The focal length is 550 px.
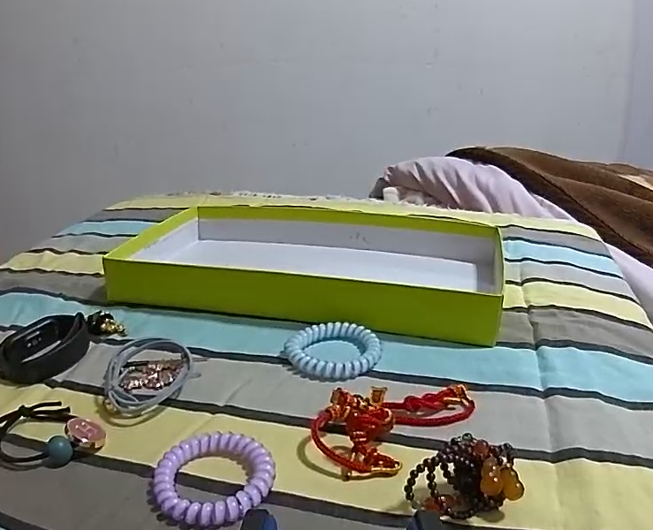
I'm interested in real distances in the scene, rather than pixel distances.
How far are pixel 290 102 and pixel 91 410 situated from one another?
1335 mm

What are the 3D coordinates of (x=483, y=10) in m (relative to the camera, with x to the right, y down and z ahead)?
(0.467, -0.817, 1.516)

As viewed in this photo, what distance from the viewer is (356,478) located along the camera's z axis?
0.706 feet

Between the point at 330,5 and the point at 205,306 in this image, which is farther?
the point at 330,5

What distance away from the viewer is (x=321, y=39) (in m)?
1.44

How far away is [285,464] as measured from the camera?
223mm

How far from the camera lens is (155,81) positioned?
53.82 inches

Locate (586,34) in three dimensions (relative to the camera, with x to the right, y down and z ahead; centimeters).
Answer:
(86.7, -85.1, 162.1)

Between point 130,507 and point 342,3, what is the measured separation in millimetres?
1491

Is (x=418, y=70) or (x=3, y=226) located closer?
(x=3, y=226)

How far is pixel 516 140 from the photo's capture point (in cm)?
170.2

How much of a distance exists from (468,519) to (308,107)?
1.43 m

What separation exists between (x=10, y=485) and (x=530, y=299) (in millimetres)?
349

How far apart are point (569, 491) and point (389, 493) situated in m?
0.08

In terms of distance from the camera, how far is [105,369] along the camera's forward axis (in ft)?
0.99

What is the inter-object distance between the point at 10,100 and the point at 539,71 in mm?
1579

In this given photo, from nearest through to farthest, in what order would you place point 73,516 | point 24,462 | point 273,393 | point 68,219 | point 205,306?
point 73,516
point 24,462
point 273,393
point 205,306
point 68,219

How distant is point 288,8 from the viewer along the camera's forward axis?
1389mm

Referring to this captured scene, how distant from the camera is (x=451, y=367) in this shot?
29.7 cm

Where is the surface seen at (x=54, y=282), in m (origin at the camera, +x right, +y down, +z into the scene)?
(-0.234, 0.005, 0.431)

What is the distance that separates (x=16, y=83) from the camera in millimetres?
1254

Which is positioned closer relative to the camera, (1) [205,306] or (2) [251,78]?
(1) [205,306]

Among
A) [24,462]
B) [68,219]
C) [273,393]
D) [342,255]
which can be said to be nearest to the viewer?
[24,462]
